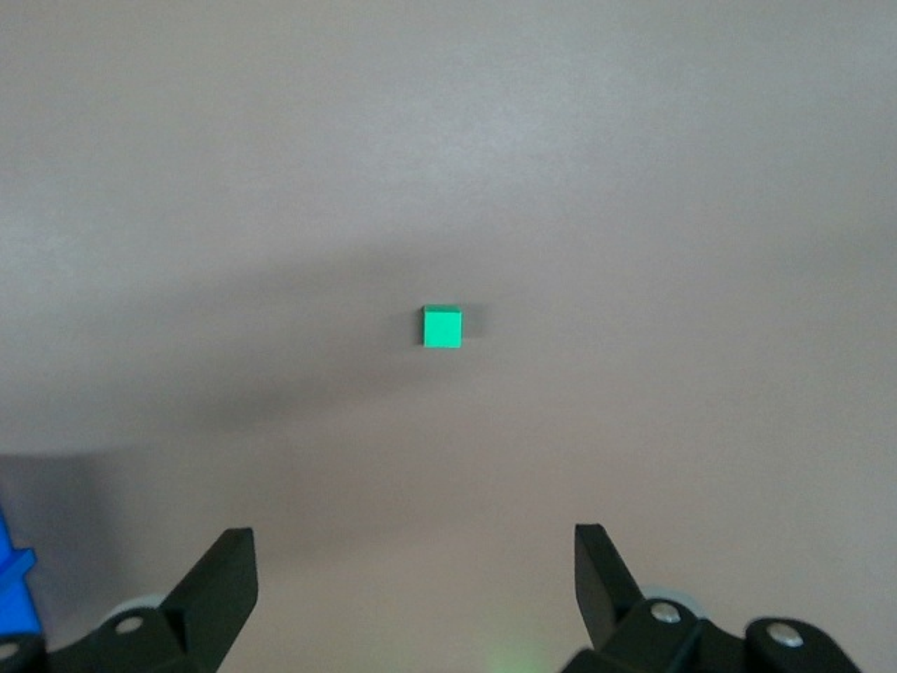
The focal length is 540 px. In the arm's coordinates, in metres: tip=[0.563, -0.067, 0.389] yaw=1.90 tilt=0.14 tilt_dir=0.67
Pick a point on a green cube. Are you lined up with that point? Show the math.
Green cube: at (440, 325)
Where the gripper would land: (418, 301)
Offset right in the picture ~ 0.021 m
Offset up in the picture ~ -0.019 m
Picture right, in the arm's axes = (cos(yaw), sin(yaw)) = (cos(1.90), sin(1.90)) = (-0.323, 0.946)
Picture up, in the arm's axes = (-sin(yaw), cos(yaw)) = (-0.946, -0.323)
Move = offset right * picture right + offset up * picture up = 0.021 * (-0.323, 0.946) + (-0.019) * (-0.946, -0.323) = (0.011, 0.026) m
New position = tip + move = (0.563, -0.067) + (0.011, 0.026) = (0.574, -0.041) m
Distance to move = sqrt(0.011**2 + 0.026**2) = 0.028 m
Lined up (within 0.02 m)? 0.028 >= 0.02, so no
